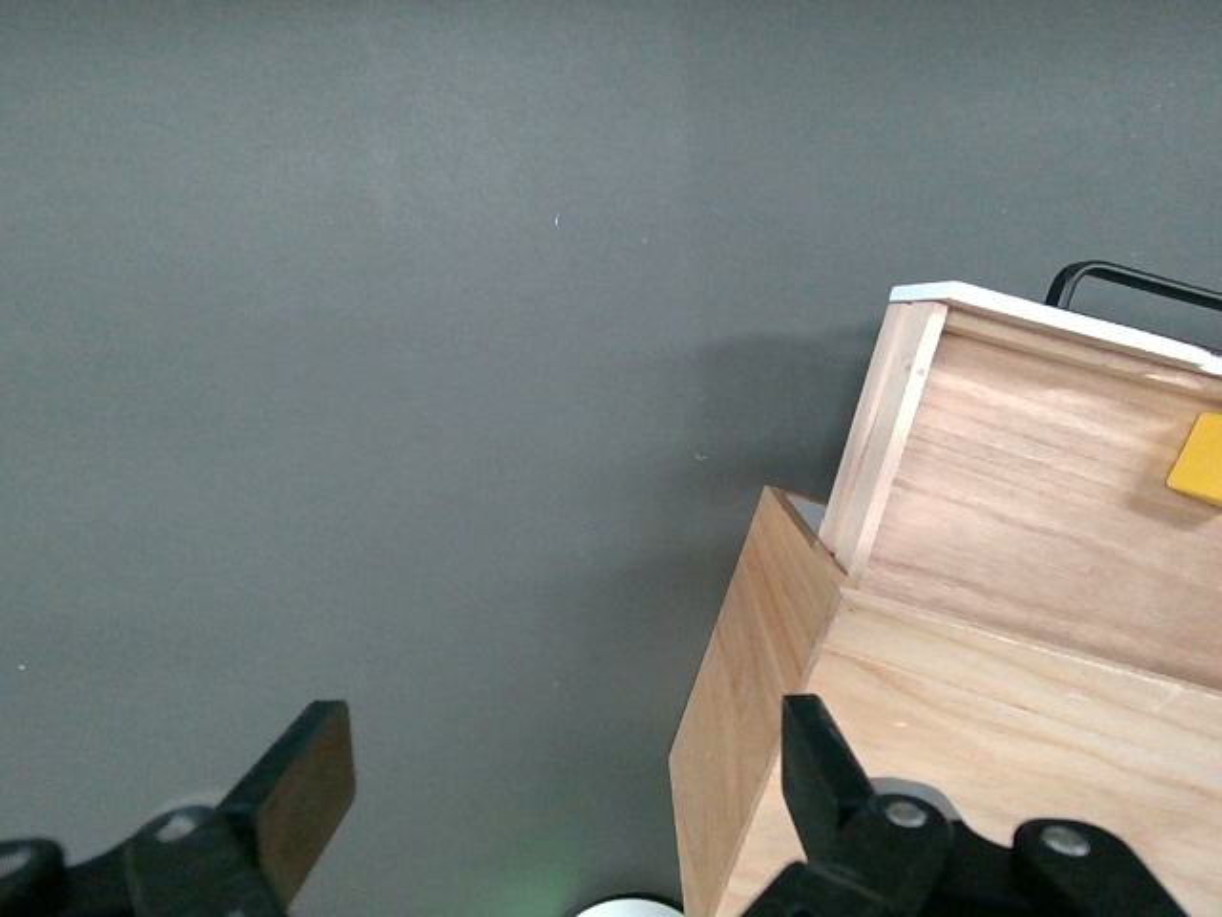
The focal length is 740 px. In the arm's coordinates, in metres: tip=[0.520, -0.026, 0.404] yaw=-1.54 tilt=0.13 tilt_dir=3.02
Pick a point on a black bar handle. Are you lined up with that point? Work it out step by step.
Black bar handle: at (1110, 272)
Where the gripper would land: (613, 429)
Offset right in the image ≈ 0.272 m
Offset up in the image ≈ 0.107 m
Image right, in the arm's axes = (cos(yaw), sin(yaw)) = (cos(-1.54), sin(-1.54)) = (0.031, -1.000)
Image up, in the arm's axes = (-sin(yaw), cos(yaw)) = (1.000, 0.031)
Move = offset right * image right + offset up * image up = 0.272 * (0.031, -1.000) + 0.107 * (1.000, 0.031) = (0.115, -0.269) m
Goal = tip + move = (0.520, -0.026) + (0.115, -0.269) = (0.635, -0.295) m
Distance to move = sqrt(0.115^2 + (-0.269)^2) = 0.293 m
Lined up (within 0.02 m)? 0.293 >= 0.02, so no
